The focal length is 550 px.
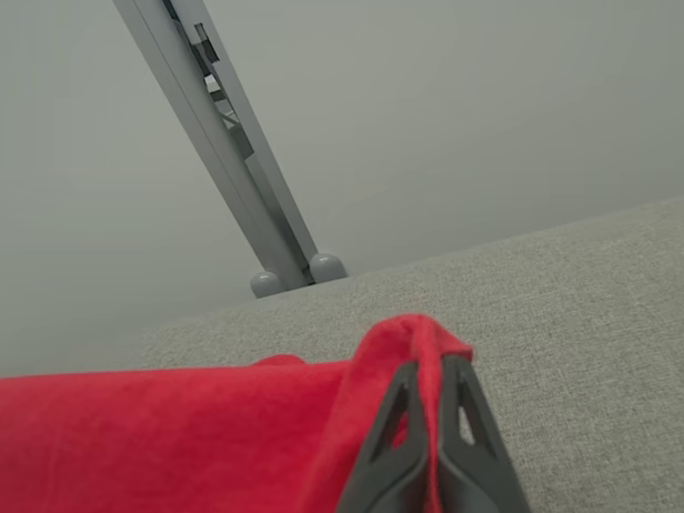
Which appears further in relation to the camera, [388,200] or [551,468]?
[388,200]

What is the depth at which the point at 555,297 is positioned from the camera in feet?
0.86

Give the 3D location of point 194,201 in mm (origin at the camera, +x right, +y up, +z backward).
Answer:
(-155, 57, -633)

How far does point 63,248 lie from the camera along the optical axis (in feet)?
2.24

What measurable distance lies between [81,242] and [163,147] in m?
0.16

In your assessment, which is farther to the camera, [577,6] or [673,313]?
[577,6]

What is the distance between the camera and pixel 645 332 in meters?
0.22

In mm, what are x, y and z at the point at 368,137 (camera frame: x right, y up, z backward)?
(29, 120, -576)

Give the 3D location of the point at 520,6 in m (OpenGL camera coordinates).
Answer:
(0.158, 0.220, -0.492)

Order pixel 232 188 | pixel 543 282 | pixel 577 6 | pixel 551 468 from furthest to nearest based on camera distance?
pixel 232 188 → pixel 577 6 → pixel 543 282 → pixel 551 468

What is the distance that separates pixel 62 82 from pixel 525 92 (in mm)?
442

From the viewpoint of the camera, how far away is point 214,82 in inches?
22.85

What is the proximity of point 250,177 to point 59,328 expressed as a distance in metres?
0.34

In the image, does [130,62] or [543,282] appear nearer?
[543,282]

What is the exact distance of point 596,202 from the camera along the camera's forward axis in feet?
1.85

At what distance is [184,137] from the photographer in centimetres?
60.0

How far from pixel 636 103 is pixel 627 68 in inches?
1.38

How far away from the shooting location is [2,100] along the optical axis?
1.985 ft

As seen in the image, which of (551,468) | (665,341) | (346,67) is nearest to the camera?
(551,468)

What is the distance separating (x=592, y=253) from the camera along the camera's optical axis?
29.0cm

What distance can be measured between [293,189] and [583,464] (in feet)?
1.60

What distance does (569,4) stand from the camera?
0.48 meters

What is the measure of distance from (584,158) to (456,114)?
0.454 feet
